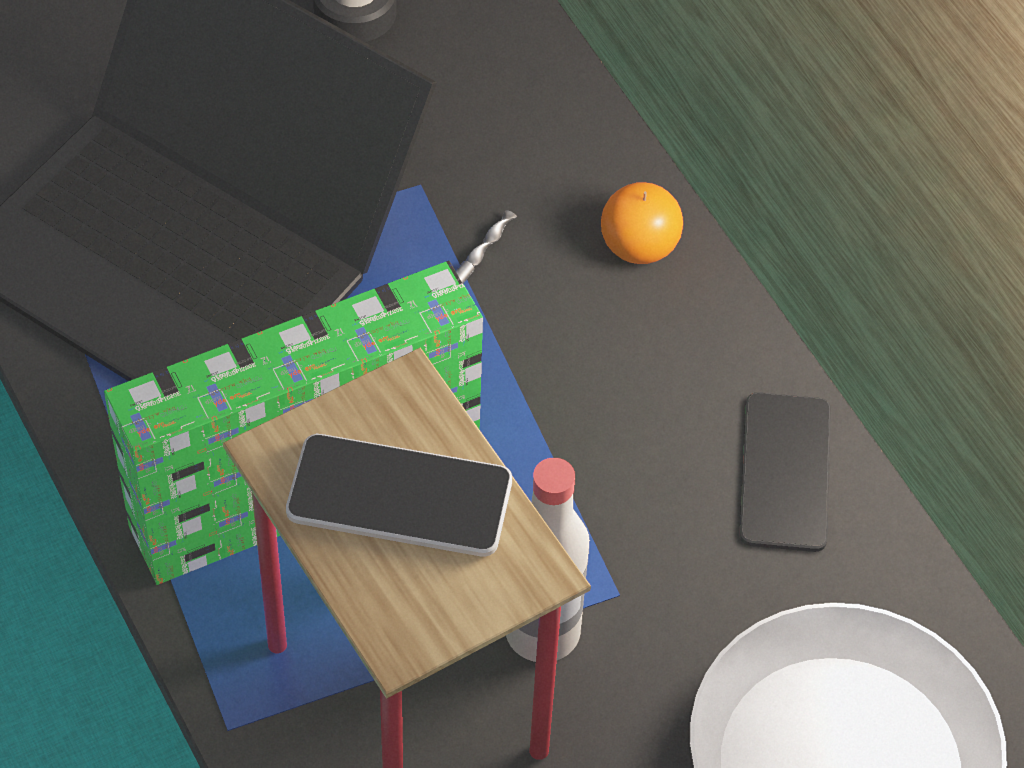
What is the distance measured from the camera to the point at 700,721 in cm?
200.8

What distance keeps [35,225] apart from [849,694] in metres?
0.81

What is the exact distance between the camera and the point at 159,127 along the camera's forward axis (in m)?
2.33

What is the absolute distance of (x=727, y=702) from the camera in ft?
6.71

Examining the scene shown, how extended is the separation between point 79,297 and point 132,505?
260 mm

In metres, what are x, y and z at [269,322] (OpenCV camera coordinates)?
(-0.206, -0.052, 2.233)

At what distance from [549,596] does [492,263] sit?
56.4cm

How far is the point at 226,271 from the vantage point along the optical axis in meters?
2.26

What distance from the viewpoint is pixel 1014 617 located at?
2.59 m

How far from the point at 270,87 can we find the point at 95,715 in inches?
36.41

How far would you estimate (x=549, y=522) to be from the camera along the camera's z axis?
6.311 ft

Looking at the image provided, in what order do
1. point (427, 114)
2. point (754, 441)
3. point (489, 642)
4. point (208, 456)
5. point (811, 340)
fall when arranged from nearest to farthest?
point (489, 642) < point (208, 456) < point (754, 441) < point (427, 114) < point (811, 340)

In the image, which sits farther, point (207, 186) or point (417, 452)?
point (207, 186)

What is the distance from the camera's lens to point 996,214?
230.0cm

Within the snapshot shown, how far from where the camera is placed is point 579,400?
2214 millimetres

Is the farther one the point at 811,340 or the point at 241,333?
the point at 811,340

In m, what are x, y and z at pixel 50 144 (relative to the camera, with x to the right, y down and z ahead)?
(-0.413, -0.214, 2.353)
